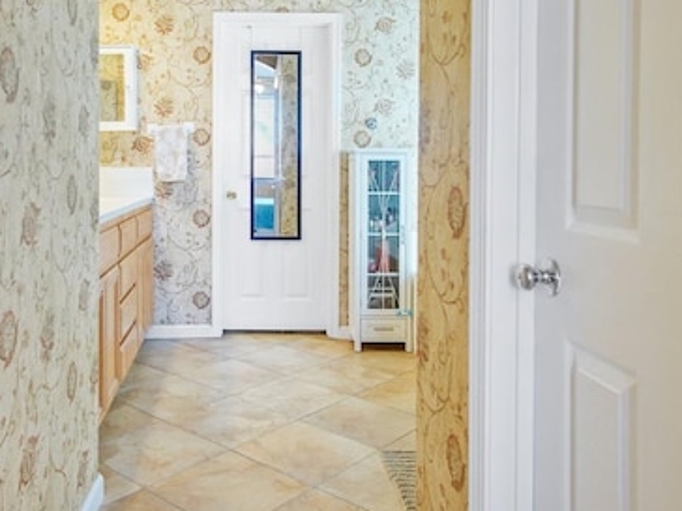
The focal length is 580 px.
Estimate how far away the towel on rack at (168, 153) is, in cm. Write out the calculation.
Edges: (171, 124), (171, 183)
Physical span ~ 38.5 cm
Apparent span = 183 - 124 = 59 px
Distance = focal length * physical span / apparent span = 580 * 38.5 / 59 = 378.5 cm
